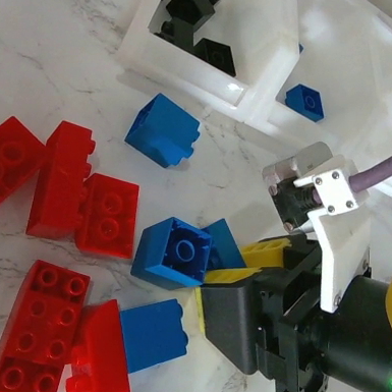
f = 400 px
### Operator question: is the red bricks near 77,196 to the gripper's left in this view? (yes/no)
Yes.

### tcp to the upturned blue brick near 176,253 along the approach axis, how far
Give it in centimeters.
11.1

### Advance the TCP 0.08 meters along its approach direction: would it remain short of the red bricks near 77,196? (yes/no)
Yes.

